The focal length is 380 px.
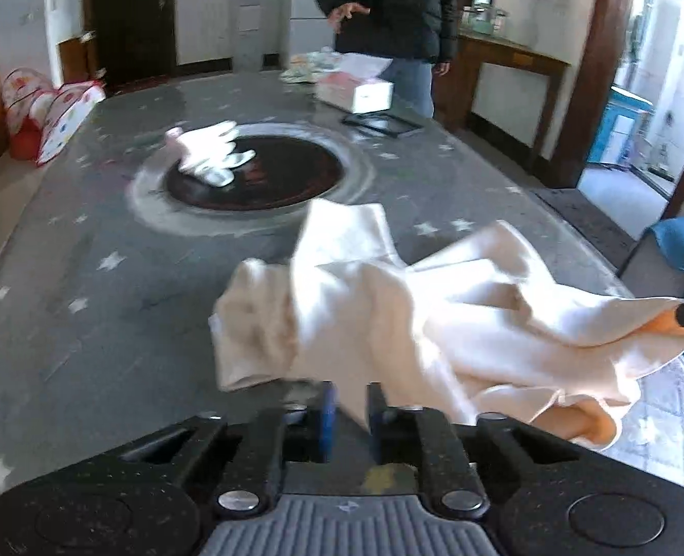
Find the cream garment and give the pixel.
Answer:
(430, 318)

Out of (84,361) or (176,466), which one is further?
(84,361)

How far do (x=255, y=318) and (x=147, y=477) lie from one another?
0.628 ft

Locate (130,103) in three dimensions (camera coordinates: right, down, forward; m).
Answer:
(-0.494, -0.414, 0.728)

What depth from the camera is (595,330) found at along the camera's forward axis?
9.28 inches

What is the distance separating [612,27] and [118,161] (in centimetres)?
229.3

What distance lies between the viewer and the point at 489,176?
504 millimetres

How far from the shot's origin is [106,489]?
5.3 cm

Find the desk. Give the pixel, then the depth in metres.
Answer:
(91, 297), 0.287 metres

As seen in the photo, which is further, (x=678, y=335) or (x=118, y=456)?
(x=678, y=335)

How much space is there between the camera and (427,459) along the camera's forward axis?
71mm

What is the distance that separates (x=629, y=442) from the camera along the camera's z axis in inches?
8.32

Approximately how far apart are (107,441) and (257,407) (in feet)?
0.348

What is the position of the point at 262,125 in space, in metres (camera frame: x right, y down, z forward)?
(-0.132, -0.252, 0.590)

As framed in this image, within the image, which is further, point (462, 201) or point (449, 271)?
point (462, 201)

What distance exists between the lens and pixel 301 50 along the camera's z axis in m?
3.439

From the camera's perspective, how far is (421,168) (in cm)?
49.8

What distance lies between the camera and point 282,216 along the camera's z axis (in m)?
0.391

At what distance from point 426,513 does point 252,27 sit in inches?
173.84
